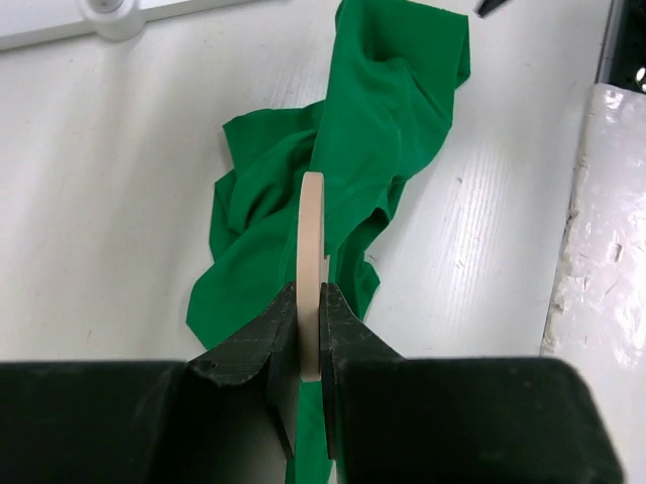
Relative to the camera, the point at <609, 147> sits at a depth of 40.7 centimetres.
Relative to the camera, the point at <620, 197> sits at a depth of 40.1 centimetres.
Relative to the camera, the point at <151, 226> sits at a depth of 38.6 centimetres.
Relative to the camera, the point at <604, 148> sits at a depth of 40.7 centimetres.
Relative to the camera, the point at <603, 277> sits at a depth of 39.1 centimetres.
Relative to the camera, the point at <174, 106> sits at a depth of 40.1 centimetres.
